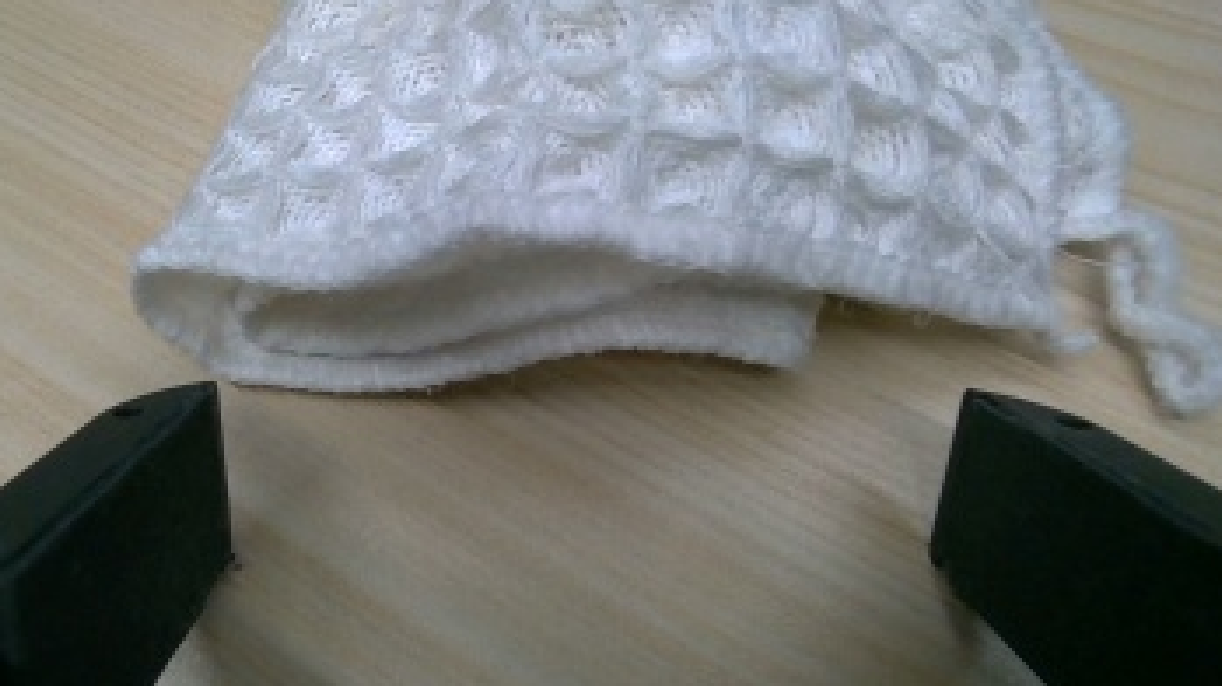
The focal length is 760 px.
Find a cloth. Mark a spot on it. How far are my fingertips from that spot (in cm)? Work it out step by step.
Where the fingertips would meet: at (563, 401), depth: about 11.2 cm
Cloth: at (639, 162), depth: about 8.0 cm
Forward = object depth - fingertip depth = 8.0 - 11.2 = -3.2 cm
Right of the fingertips: about 0.5 cm
Down from the fingertips: about -2.7 cm
Straight-line distance = sqrt(forward^2 + right^2 + down^2) = sqrt((-3.2)^2 + 0.5^2 + (-2.7)^2) = 4.2 cm
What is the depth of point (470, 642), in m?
0.090
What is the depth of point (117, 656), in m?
0.064
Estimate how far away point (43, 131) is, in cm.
13.1
